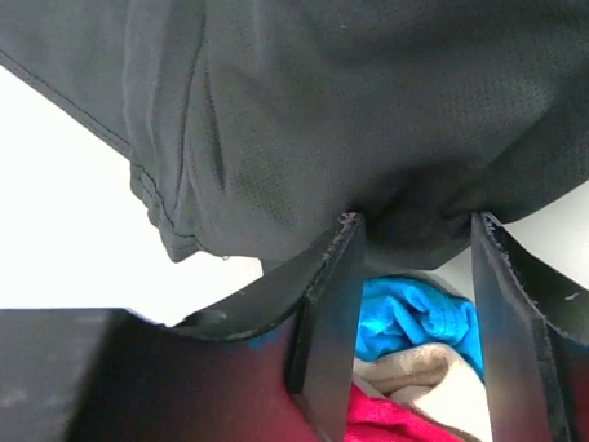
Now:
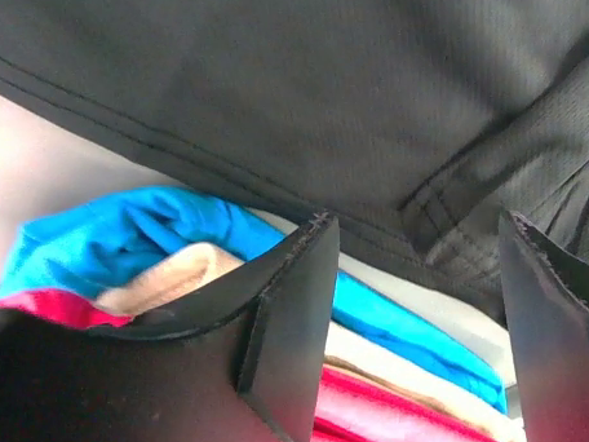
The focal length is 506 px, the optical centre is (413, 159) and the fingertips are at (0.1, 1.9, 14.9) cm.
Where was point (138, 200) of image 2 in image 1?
[399, 292]
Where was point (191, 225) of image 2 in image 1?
[437, 324]
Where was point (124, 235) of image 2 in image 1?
[385, 322]
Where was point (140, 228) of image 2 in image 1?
[395, 316]
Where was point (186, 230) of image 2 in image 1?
[432, 328]
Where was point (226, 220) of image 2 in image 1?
[465, 325]
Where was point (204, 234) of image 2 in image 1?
[446, 335]
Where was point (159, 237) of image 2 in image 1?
[408, 328]
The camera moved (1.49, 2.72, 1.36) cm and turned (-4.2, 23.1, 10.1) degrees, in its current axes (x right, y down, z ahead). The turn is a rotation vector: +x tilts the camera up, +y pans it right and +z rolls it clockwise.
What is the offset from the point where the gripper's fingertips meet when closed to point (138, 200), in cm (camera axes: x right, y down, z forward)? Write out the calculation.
In image 1: (399, 292)
Lens distortion: small
Corrected for the turn = (399, 292) rotated by (4.2, -23.1, -10.1) degrees = (207, 282)
Disparity in y = 282 - 200 = 82 px
Pixels from centre = 282 - 159 = 123 px
Depth = (focal length · move down - pixels from centre · move ahead) / disparity = (506 · 2.72 - 123 · 1.36) / 82 = (1376.32 - 167.28) / 82 = 1209.04 / 82 = 14.7 cm
Right of the camera = (x - centre x) · depth / focal length = (138 - 413) · 14.7 / 506 = -8.0 cm
Down from the camera = (y - centre y) · depth / focal length = (200 - 159) · 14.7 / 506 = 1.2 cm
From the fingertips = (right, down, depth) - fingertips = (-8.0, 1.2, 14.7) - (0.1, 1.9, 14.9) = (-8.1, -0.7, -0.2) cm
Would closing now pinch that exact spot? no
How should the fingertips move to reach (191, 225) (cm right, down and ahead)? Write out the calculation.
In image 1: (437, 324)
Lens distortion: small
Corrected for the turn = (437, 324) rotated by (4.2, -23.1, -10.1) degrees = (255, 303)
Disparity in y = 303 - 225 = 78 px
Pixels from centre = 303 - 159 = 144 px
Depth = (focal length · move down - pixels from centre · move ahead) / disparity = (506 · 2.72 - 144 · 1.36) / 78 = (1376.32 - 195.84) / 78 = 1180.48 / 78 = 15.1 cm
Right of the camera = (x - centre x) · depth / focal length = (191 - 413) · 15.1 / 506 = -6.6 cm
Down from the camera = (y - centre y) · depth / focal length = (225 - 159) · 15.1 / 506 = 2.0 cm
From the fingertips = (right, down, depth) - fingertips = (-6.6, 2.0, 15.1) - (0.1, 1.9, 14.9) = (-6.7, 0.1, 0.2) cm
Would closing now pinch that exact spot? no
